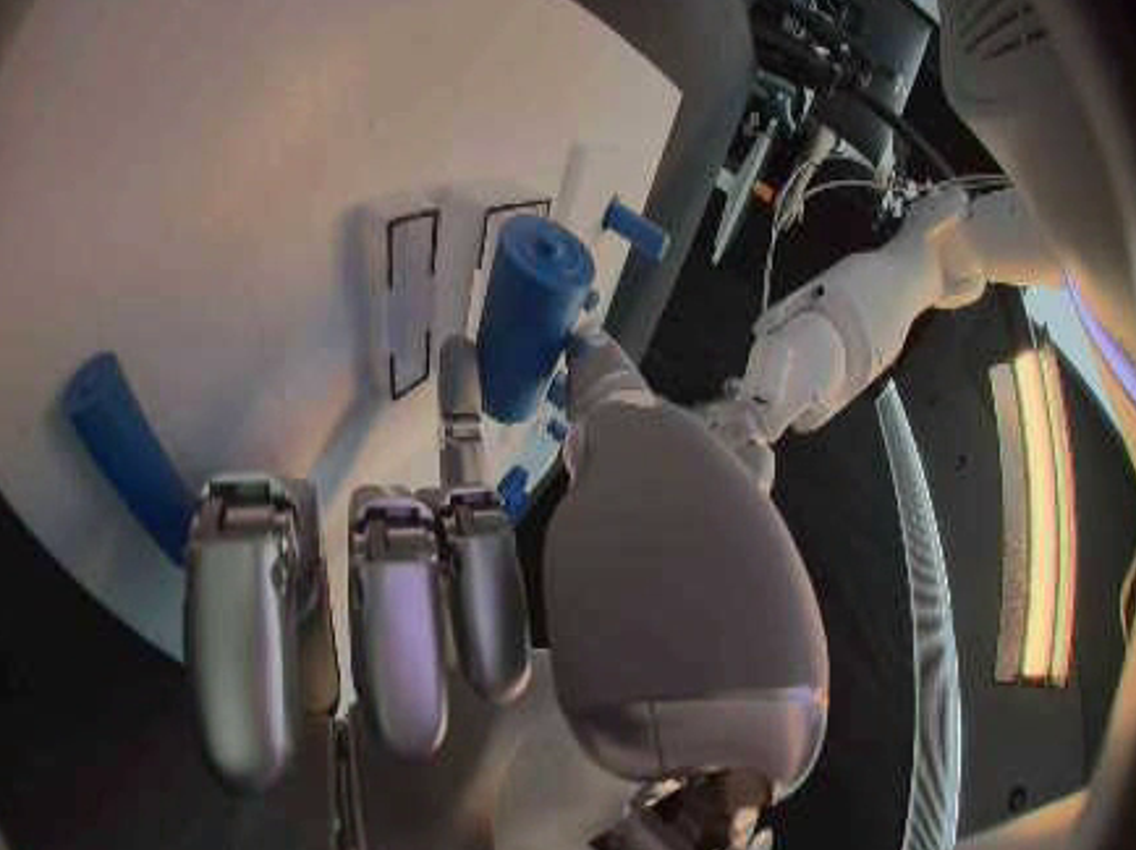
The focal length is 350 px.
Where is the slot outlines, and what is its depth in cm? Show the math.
Position in the image: (409, 299)
Edges: (412, 215), (412, 391)
Span in the image = 391 - 215 = 176 px
Actual span ≈ 5.5 cm
Depth = focal length * actual span / span in the image = 350 * 5.5 / 176 = 10.9 cm
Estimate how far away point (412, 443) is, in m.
0.171
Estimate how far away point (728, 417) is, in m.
0.315
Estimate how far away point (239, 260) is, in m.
0.065
